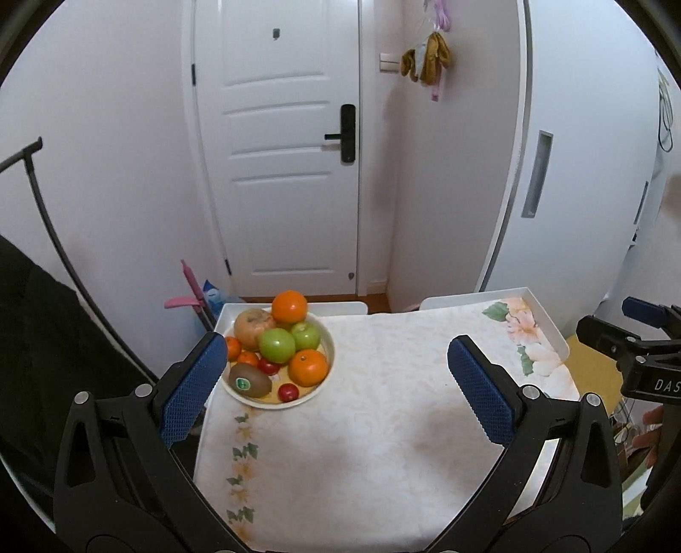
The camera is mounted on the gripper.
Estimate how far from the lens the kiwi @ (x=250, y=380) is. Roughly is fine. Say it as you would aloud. Thirty-two centimetres
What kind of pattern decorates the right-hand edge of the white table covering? It has a floral print of pinkish-orange flowers with green leaves.
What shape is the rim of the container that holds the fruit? The rim of the container is round.
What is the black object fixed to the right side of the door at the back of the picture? A door handle with a lock
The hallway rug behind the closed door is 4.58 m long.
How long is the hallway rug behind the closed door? The hallway rug is 4.58 m long.
